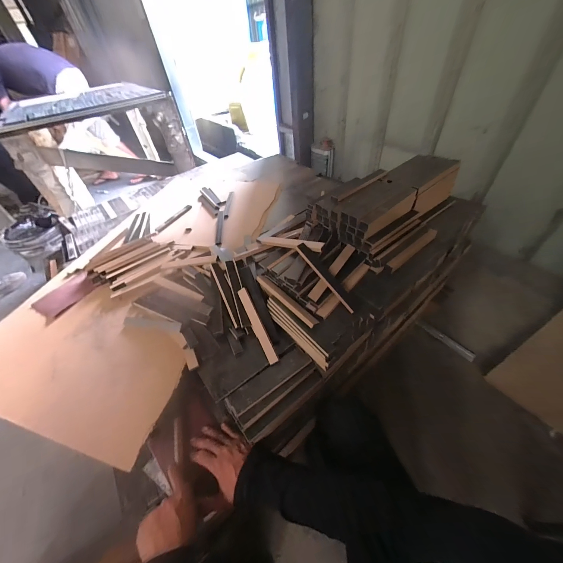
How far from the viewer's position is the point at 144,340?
558mm

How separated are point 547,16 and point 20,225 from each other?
2.23m

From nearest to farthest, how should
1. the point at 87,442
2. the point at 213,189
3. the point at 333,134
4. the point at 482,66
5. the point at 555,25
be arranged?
1. the point at 87,442
2. the point at 555,25
3. the point at 482,66
4. the point at 213,189
5. the point at 333,134

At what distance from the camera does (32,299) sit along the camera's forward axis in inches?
27.23

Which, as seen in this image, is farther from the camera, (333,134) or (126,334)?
(333,134)

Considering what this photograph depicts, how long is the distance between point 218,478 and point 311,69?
1.45 meters

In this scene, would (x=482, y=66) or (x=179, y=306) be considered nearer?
(x=179, y=306)

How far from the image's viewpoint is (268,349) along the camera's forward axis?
19.82 inches

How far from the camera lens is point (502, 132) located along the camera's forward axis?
71.3 centimetres

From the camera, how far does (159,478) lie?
0.45m

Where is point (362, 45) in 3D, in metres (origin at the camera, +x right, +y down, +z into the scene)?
(0.295, -0.854, 0.887)

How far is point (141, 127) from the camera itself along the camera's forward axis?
225.4 cm

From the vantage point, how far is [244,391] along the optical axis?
18.77 inches

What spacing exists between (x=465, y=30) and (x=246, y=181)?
0.82 meters

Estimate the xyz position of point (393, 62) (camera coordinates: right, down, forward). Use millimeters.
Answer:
(383, -753, 842)

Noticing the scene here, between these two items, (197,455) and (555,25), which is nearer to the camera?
(197,455)

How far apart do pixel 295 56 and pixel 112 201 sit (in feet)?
3.30

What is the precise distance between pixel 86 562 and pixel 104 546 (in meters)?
0.04

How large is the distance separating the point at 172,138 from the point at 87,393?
1432 mm

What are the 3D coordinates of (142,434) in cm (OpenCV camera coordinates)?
(-24.5, 27.2, 43.4)

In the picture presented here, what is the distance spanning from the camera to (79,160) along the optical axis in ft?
4.29

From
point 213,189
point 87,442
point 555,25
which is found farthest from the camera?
point 213,189

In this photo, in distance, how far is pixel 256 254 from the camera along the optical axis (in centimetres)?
60.5
